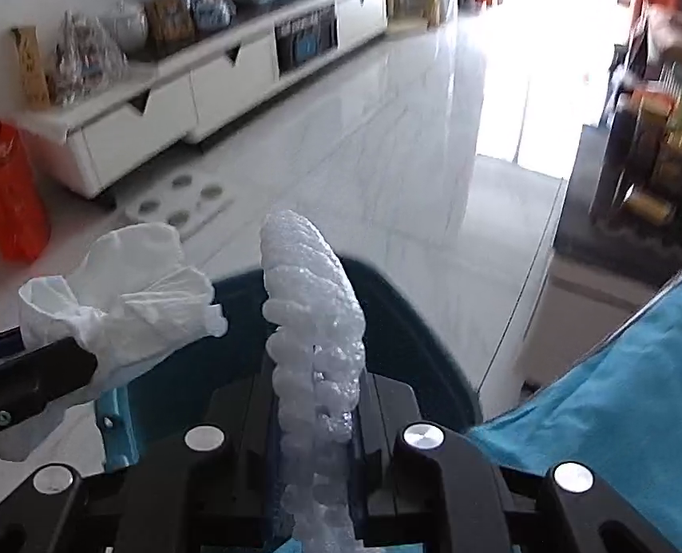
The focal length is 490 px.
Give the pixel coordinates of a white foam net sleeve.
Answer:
(313,304)

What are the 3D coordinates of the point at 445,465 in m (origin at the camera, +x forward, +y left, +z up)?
(0.073, -0.017, -0.030)

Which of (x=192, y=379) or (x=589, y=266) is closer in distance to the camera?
(x=192, y=379)

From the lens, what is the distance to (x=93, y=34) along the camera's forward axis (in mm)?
1391

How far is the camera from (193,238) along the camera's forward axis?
1.451 metres

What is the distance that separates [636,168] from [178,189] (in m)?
1.426

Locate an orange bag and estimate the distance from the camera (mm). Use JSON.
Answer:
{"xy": [5, 192], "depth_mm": 1219}

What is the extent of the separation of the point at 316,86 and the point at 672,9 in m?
2.561

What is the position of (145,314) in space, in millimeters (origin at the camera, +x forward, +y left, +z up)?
(139, 58, -12)

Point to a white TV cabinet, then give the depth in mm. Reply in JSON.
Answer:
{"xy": [225, 88], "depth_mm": 1783}

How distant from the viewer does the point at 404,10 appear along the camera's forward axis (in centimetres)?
300.3

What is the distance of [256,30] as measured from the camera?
179.9 cm

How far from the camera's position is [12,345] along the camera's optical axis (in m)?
0.138

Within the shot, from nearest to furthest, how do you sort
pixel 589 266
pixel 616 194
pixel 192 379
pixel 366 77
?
pixel 192 379
pixel 589 266
pixel 616 194
pixel 366 77

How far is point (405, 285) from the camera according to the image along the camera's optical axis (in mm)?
1306

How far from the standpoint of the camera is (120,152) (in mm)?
1477

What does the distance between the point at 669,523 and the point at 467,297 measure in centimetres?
113.3

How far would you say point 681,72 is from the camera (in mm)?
1277

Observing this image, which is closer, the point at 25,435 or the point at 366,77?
the point at 25,435

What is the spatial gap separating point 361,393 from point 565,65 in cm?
302.4

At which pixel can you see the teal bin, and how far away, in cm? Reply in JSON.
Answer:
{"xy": [409, 336], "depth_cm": 30.3}
